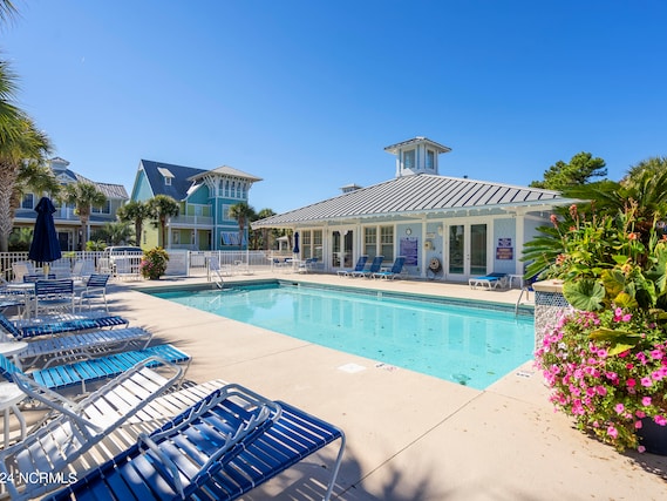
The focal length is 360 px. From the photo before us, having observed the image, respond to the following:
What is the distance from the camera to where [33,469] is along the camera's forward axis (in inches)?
72.7

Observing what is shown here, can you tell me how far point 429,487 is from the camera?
2105 millimetres

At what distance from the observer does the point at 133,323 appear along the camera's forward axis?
6650 millimetres

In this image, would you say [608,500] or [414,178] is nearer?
[608,500]

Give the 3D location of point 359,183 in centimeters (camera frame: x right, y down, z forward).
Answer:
(217, -550, 2921)

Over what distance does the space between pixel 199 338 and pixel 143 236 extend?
33.1 m

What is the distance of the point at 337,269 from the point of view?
18631mm

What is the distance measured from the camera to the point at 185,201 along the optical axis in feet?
107

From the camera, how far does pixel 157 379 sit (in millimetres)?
2501

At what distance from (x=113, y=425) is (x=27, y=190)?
17667mm

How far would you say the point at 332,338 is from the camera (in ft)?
24.1

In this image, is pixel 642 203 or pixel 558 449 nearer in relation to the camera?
pixel 558 449

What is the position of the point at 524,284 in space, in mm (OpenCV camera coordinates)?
(6537, 1153, 11930)

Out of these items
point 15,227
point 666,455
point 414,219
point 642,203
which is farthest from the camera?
point 15,227

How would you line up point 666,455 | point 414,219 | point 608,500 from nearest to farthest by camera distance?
1. point 608,500
2. point 666,455
3. point 414,219

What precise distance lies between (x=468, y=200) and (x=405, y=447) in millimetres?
11344

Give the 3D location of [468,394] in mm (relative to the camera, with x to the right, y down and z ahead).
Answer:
(1336, 1421, 3474)

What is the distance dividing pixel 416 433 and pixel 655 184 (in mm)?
2920

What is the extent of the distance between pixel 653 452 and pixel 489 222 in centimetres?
1181

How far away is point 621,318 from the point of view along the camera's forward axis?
93.2 inches

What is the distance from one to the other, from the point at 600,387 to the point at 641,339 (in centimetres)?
41

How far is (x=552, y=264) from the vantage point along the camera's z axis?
3343mm

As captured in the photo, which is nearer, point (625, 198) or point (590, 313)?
point (590, 313)
